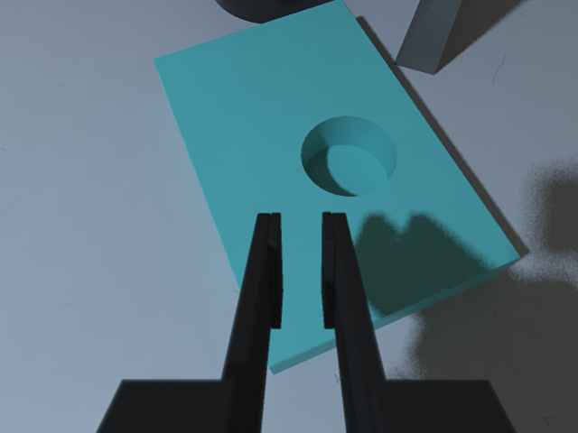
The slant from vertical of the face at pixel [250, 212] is 90°.
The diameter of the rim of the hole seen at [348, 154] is 1.6 inches.
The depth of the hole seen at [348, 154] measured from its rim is 0.9 inches.
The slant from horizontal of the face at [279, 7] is 79°.
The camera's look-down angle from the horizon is 65°.
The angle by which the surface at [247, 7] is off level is 79°.
